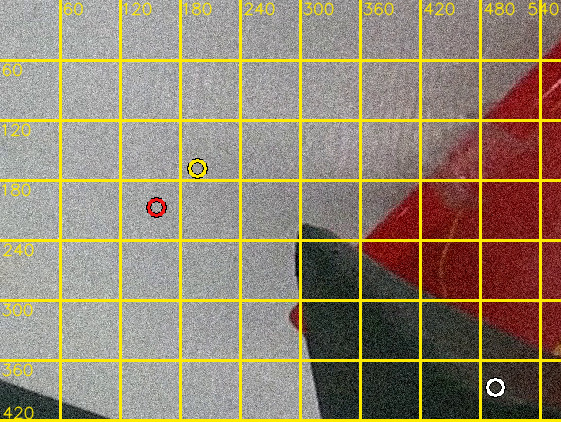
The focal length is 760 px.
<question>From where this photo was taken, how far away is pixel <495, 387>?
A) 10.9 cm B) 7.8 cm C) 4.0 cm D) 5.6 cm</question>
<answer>B)</answer>
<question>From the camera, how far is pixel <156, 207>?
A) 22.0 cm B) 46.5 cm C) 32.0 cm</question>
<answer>C)</answer>
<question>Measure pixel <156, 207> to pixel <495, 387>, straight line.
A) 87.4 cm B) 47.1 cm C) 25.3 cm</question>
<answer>C)</answer>
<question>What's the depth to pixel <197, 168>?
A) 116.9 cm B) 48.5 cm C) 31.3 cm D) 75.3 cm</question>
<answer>C)</answer>
